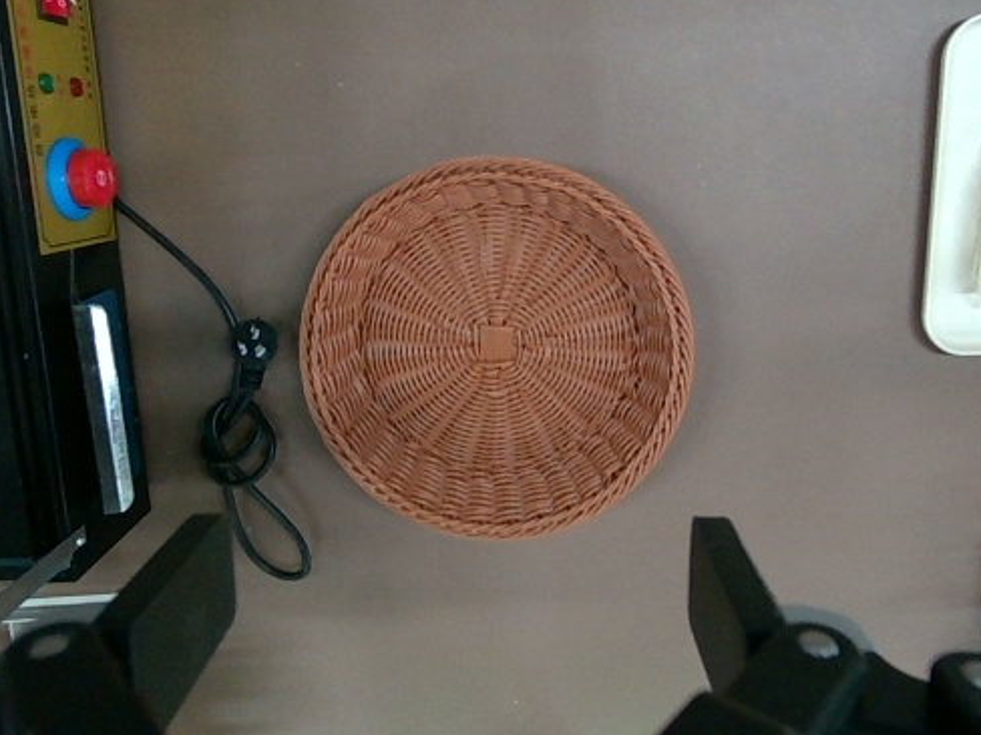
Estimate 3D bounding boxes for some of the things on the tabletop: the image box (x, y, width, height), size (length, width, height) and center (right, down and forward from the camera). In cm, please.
- round wicker basket: [300, 157, 394, 381]; [28.6, 28.3, 5.9]; [0.6, -1.6, 60.7] cm

